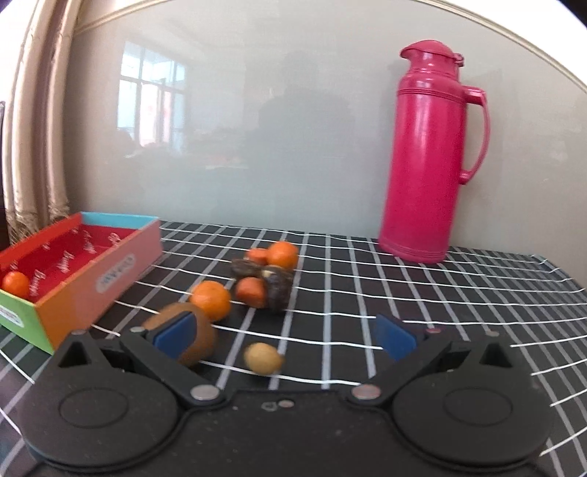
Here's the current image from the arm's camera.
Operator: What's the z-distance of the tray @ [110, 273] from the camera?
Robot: approx. 24.8 cm
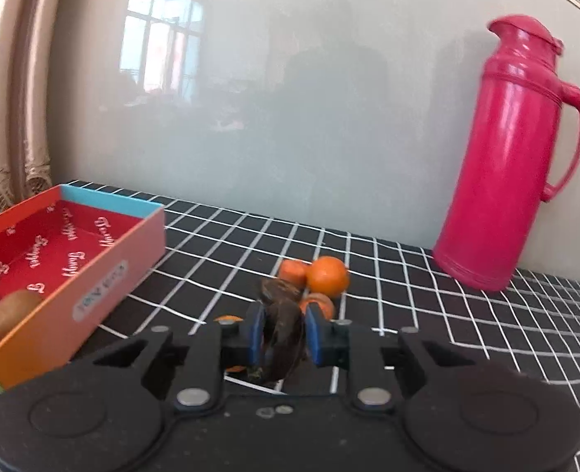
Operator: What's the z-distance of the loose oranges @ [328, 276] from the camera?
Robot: approx. 28.5 cm
